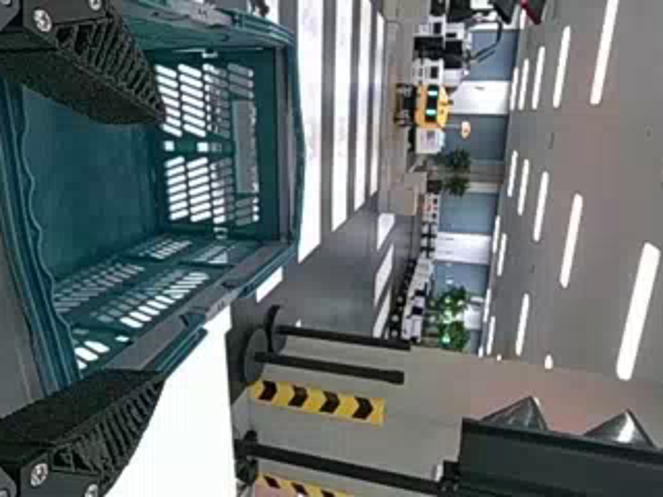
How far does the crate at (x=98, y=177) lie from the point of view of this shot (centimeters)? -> ~39.0 cm
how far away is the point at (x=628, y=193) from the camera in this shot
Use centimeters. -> ~425.9 cm
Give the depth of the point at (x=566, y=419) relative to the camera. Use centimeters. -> ~242.8 cm
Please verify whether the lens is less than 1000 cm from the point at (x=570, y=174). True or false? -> True
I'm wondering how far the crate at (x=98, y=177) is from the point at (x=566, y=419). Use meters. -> ~2.706 m
